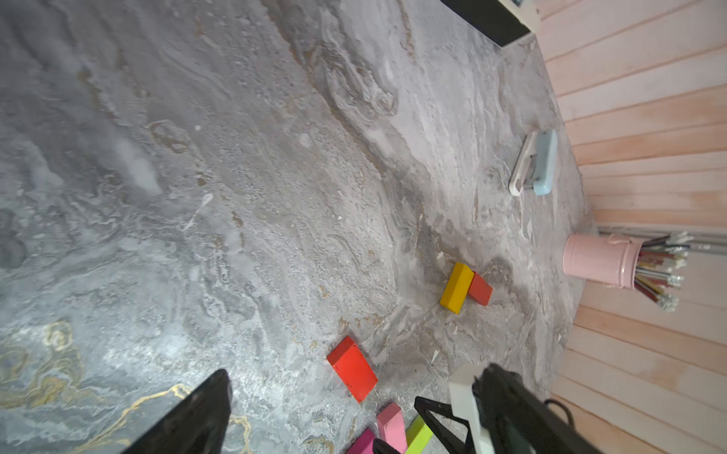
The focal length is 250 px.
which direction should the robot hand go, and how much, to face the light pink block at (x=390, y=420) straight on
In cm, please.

Right by 3.8 cm, down by 22.0 cm.

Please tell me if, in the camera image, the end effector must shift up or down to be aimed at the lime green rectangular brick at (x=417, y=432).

Down.

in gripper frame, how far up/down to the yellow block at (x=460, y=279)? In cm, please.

Down by 11.5 cm.

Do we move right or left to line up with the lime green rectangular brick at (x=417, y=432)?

Right.

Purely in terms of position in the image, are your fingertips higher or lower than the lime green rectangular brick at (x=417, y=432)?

Higher.

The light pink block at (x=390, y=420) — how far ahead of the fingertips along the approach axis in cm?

10.5 cm.

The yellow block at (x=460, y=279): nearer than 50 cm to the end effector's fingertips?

Yes.

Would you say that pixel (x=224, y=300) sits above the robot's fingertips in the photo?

Yes.

